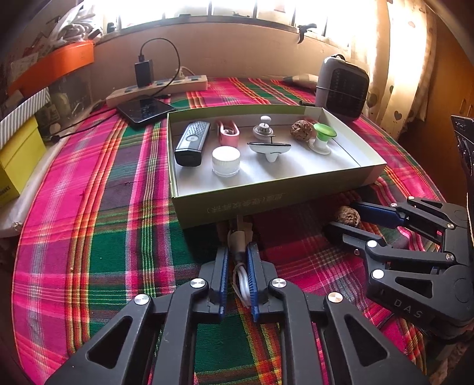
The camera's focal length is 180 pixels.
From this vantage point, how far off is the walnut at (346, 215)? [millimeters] approximately 129 millimetres
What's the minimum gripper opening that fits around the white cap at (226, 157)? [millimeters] approximately 25 millimetres
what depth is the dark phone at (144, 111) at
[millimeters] approximately 261 millimetres
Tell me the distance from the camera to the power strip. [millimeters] approximately 345 millimetres
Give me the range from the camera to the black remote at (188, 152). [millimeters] approximately 164 millimetres
